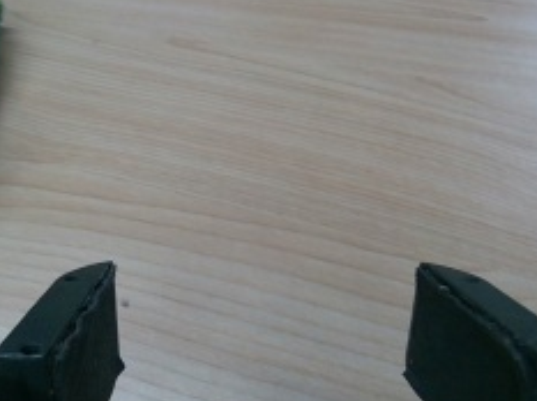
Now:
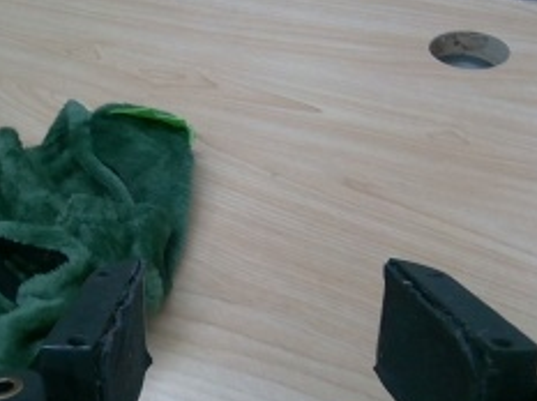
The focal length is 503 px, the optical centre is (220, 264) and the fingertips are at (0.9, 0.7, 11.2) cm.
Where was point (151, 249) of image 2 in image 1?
out of view
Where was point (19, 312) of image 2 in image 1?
out of view
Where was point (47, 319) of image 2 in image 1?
out of view
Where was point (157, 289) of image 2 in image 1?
out of view
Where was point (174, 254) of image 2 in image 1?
out of view
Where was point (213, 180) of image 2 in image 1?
[28, 53]
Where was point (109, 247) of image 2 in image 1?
out of view
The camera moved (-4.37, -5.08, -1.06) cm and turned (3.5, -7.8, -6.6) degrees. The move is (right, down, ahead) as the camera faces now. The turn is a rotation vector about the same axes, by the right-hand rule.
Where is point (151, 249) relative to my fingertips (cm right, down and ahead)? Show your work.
Same point in image 1: out of view, so can't triangulate
Depth by eye ~ 19.5 cm
Right of the camera = (x - centre x) * depth / focal length = (151 - 220) * 19.5 / 503 = -2.7 cm
Down from the camera = (y - centre y) * depth / focal length = (249 - 264) * 19.5 / 503 = -0.6 cm
From the fingertips = (right, down, depth) - fingertips = (-2.7, -0.6, 19.5) - (0.9, 0.7, 11.2) = (-3.6, -1.3, 8.3) cm
Between the fingers? no
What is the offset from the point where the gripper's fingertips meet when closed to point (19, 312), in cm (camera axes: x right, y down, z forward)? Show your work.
Same point in image 1: out of view, so can't triangulate
Depth by eye ~ 17.6 cm
Right of the camera = (x - centre x) * depth / focal length = (19 - 220) * 17.6 / 503 = -7.0 cm
Down from the camera = (y - centre y) * depth / focal length = (312 - 264) * 17.6 / 503 = 1.7 cm
From the fingertips = (right, down, depth) - fingertips = (-7.0, 1.7, 17.6) - (0.9, 0.7, 11.2) = (-7.9, 1.0, 6.4) cm
Between the fingers? no
